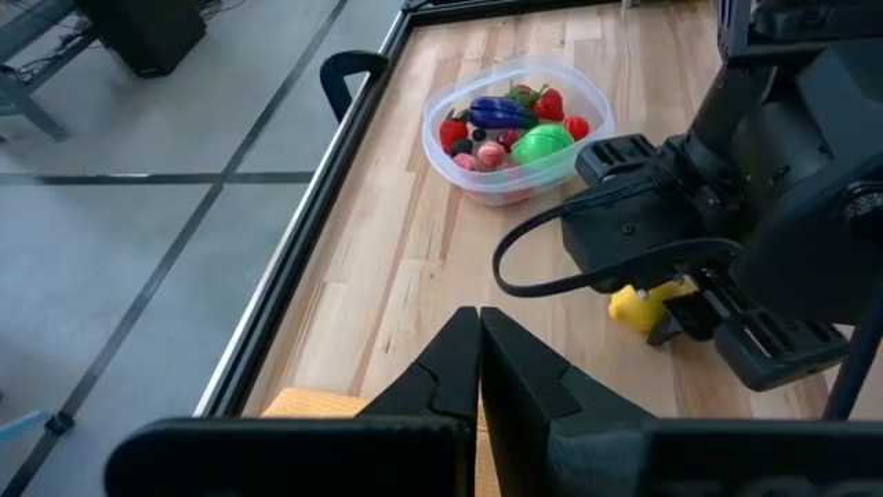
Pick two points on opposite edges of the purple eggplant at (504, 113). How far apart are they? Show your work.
True size ≈ 6.8 cm
Endpoints: (469, 113), (534, 113)
Size in pixels = 534 − 469 = 65 px
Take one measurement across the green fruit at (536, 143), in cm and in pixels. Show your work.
True size ≈ 5.3 cm
Endpoints: (512, 156), (565, 129)
Size in pixels = √((565 − 512)² + (156 − 129)²) = 59 px
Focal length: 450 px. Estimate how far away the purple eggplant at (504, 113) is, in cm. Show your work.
Depth = focal length × true size ÷ size in pixels = 450 × 6.8 ÷ 65 = 47.1 cm
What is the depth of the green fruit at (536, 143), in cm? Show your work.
Depth = focal length × true size ÷ size in pixels = 450 × 5.3 ÷ 59 = 40.4 cm
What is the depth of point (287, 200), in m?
1.880
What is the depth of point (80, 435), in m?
1.380
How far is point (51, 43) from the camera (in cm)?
306.6
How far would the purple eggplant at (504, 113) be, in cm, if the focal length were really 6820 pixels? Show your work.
Depth = focal length × true size ÷ size in pixels = 6820 × 6.8 ÷ 65 = 713.5 cm
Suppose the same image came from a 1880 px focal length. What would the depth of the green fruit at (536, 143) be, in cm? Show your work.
Depth = focal length × true size ÷ size in pixels = 1880 × 5.3 ÷ 59 = 168.9 cm
